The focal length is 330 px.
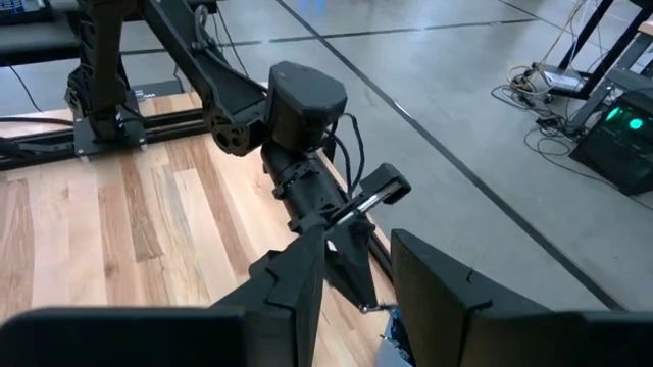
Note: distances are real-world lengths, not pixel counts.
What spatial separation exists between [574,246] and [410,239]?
2253 mm

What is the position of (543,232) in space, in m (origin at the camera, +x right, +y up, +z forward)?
(1.244, -0.277, 1.889)

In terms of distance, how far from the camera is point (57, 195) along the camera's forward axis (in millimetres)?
583

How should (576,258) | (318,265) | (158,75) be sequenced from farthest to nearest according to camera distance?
(158,75)
(576,258)
(318,265)

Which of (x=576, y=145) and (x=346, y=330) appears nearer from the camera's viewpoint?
(x=346, y=330)

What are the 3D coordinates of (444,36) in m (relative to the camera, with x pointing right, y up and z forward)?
(1.365, 1.723, 3.822)

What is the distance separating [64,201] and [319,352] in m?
0.506

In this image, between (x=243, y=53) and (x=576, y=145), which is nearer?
(x=576, y=145)

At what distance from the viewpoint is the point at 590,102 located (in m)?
2.550

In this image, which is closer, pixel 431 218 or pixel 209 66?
pixel 209 66

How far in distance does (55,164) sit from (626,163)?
9.822 feet

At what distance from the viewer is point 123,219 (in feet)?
1.861

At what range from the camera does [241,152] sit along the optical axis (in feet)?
1.236

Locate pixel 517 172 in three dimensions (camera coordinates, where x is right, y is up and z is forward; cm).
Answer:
(131.3, 8.2, 226.4)

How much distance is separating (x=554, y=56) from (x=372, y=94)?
2264mm

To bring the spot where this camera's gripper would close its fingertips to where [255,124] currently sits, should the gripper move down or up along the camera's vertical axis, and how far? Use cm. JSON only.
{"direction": "up", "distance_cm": 8.2}

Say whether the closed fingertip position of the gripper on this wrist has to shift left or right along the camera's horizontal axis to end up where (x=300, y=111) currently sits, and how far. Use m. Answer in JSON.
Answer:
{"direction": "left", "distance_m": 0.034}

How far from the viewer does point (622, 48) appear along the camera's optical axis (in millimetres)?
2547

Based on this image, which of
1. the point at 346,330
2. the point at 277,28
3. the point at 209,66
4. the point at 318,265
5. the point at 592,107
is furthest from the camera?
the point at 277,28

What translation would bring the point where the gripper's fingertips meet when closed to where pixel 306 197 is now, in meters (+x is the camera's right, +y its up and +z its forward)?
(-0.031, 0.006, 0.225)

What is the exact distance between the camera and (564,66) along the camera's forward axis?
3.241 metres

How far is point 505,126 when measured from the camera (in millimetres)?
2667

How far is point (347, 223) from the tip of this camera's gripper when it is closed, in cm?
20.2

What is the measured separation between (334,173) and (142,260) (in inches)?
15.07

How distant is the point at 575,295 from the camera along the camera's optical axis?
161.7 centimetres

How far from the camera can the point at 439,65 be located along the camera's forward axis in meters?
3.277

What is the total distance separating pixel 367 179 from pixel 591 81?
3.529 meters
